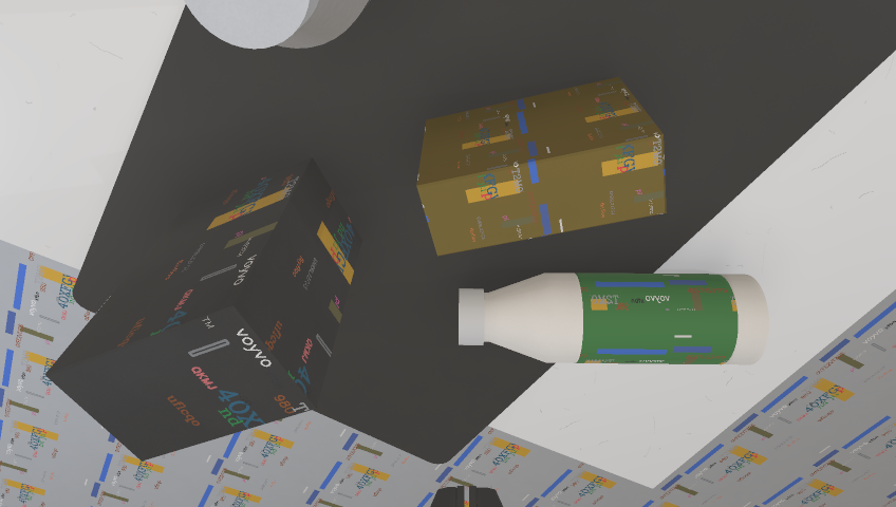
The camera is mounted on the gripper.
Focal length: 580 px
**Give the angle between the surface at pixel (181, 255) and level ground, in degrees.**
90

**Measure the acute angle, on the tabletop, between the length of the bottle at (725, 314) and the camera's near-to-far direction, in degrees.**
88

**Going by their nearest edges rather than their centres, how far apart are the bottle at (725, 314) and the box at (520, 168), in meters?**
0.05

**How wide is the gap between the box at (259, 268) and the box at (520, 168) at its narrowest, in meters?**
0.05

